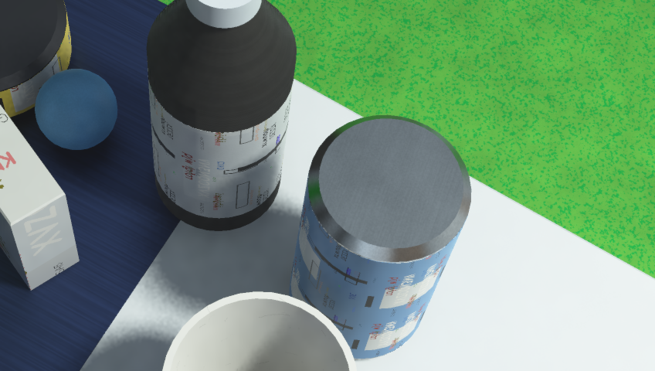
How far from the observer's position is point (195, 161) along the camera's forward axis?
0.550m

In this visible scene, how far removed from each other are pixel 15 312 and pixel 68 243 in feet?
0.143

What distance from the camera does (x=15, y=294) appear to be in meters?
0.586

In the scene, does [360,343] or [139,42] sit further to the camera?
[139,42]

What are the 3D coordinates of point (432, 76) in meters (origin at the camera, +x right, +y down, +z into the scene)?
(0.133, -0.138, 1.587)

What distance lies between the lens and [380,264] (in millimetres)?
485

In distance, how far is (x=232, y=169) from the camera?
55.4 cm

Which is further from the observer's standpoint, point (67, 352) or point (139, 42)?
point (139, 42)

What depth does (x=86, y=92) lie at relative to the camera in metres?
0.595

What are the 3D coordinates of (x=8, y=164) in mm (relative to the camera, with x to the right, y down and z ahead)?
(-137, -9, 536)

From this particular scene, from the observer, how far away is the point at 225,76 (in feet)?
1.640

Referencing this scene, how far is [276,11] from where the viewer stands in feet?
1.718

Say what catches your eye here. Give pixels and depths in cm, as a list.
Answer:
- ball (76, 109): 59.2 cm

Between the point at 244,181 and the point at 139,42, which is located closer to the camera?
the point at 244,181

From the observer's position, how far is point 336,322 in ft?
1.804

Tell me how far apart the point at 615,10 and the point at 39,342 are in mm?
1241

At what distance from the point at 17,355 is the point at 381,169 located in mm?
200

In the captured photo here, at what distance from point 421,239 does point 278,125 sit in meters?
0.097
